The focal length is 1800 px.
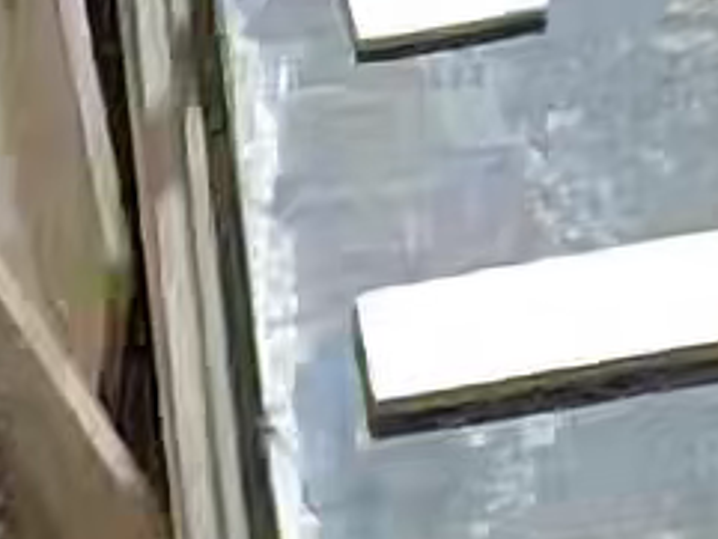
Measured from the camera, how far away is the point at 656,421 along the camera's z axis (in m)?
0.640

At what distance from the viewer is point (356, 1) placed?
0.710 m

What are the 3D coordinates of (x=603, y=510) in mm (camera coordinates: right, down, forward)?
(84, 83, 629)

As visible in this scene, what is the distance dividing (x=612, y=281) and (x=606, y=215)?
4.7 centimetres

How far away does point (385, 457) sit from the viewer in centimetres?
63.8

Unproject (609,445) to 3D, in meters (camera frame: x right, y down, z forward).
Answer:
(0.088, 0.061, 0.638)

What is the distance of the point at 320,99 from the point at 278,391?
12.3 cm

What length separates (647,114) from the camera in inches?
27.61

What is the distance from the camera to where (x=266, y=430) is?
64.7 centimetres

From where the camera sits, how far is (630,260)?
652 mm

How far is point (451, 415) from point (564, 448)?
0.135ft

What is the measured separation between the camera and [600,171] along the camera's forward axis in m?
0.694

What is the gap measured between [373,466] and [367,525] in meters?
0.021

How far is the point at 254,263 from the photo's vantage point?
665mm

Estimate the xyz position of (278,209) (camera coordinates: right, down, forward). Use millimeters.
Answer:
(-30, -22, 677)

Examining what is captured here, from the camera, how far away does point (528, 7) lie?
2.337 ft
